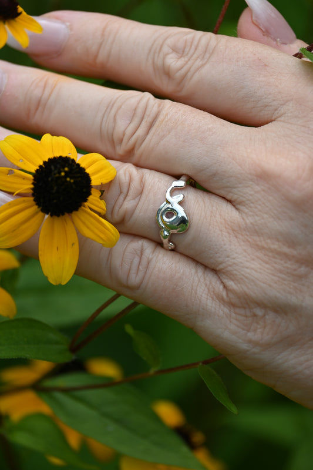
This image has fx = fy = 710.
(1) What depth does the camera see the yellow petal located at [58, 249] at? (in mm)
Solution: Around 194 mm.
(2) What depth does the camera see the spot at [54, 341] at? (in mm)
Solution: Around 210 mm.
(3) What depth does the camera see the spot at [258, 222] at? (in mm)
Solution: Around 204 mm.
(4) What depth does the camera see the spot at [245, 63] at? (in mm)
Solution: Around 214 mm.
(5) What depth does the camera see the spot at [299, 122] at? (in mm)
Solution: Around 208 mm.
